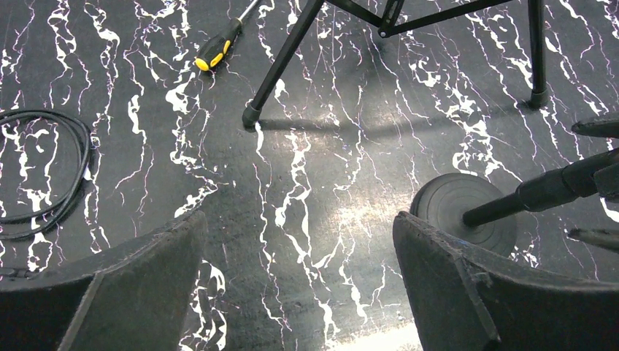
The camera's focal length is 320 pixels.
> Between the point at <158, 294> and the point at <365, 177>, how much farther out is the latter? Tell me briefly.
25.8cm.
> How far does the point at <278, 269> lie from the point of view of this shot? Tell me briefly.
32.5cm, roughly.
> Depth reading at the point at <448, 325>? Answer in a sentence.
It's about 9.3cm away.
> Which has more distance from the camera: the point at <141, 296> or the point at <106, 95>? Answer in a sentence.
The point at <106, 95> is the farther one.
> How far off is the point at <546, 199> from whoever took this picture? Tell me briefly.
21.5cm from the camera.
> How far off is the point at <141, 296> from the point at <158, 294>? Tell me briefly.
Straight line: 1.1cm.
